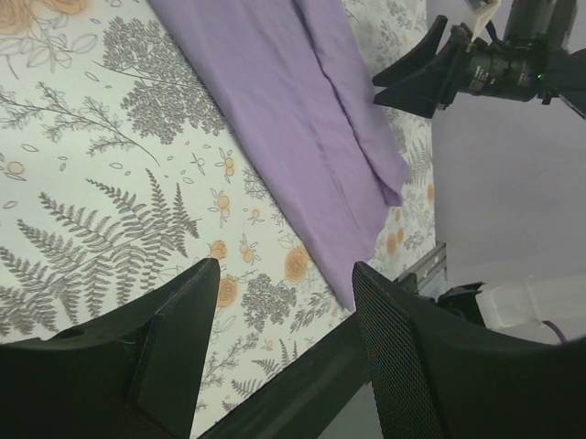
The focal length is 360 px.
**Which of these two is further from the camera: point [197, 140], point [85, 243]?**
Point [197, 140].

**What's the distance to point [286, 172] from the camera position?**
Approximately 386 millimetres.

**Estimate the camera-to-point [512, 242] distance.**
Approximately 745 millimetres.

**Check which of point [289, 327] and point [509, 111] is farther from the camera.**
Point [509, 111].

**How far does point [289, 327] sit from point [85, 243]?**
Approximately 241 millimetres.

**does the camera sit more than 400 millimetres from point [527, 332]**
Yep.

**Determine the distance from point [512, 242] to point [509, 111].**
Approximately 268 millimetres.

